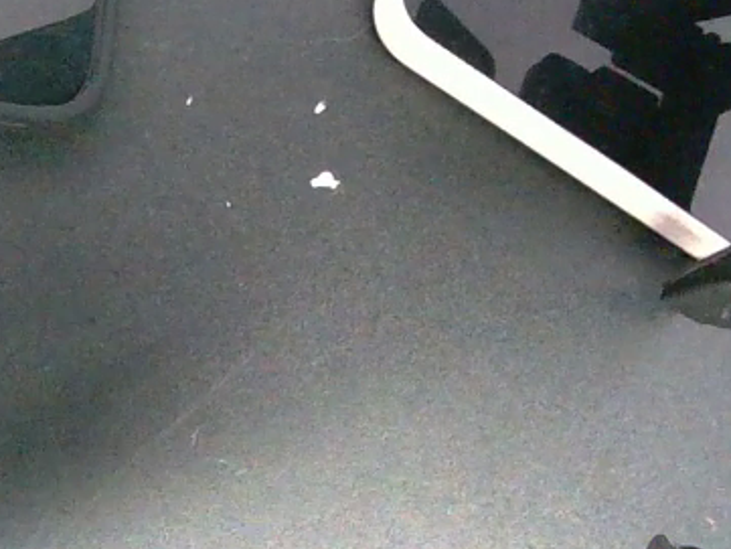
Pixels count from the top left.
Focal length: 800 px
Has the cased phone seen at x=567, y=45 got more than 28 cm of space between it and the camera? Reply YES or NO.
Answer: NO
Along the viewing direction, how far away is the spot at x=533, y=195? Use a full sentence.
Answer: The scene depth at the spot at x=533, y=195 is 21.4 cm.
Tell me if the spot at x=693, y=306 is beyond 40 cm from the camera. Reply YES or NO.
Answer: NO
